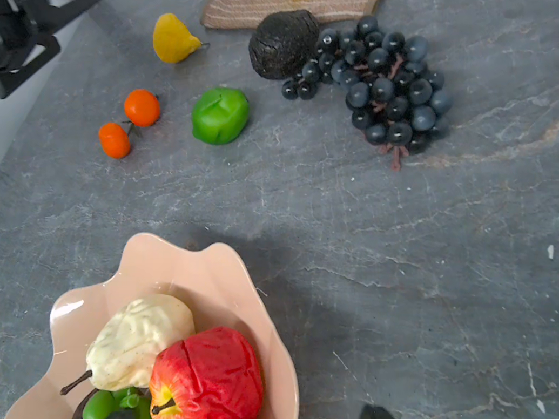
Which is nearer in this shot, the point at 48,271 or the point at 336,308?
the point at 336,308

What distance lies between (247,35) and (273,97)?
120 mm

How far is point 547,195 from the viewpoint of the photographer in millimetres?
268

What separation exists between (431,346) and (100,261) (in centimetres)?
34.7

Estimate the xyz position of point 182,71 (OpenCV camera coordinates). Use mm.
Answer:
(-138, -179, 497)

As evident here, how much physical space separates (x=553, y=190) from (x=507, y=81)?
96 millimetres

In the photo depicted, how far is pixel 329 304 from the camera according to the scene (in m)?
0.289

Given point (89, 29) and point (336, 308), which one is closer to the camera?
point (336, 308)

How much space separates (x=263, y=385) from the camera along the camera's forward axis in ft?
0.812

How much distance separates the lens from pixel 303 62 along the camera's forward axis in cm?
39.1

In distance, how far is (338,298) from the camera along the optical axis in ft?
0.945

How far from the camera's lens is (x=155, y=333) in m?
0.249

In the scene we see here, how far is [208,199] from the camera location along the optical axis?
0.381 meters

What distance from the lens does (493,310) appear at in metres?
0.249

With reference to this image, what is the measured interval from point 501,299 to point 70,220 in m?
0.473

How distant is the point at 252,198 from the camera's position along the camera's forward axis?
36.0 cm

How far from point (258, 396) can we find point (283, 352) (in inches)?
1.50

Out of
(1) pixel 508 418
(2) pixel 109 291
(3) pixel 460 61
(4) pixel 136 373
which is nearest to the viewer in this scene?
(1) pixel 508 418

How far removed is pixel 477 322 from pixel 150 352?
22.1cm

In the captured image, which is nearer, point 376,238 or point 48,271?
point 376,238

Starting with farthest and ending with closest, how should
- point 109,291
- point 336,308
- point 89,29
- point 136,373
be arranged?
1. point 89,29
2. point 109,291
3. point 336,308
4. point 136,373

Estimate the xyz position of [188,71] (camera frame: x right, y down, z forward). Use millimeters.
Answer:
(-129, -178, 493)

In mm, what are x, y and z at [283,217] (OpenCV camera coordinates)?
(2, 7, 338)
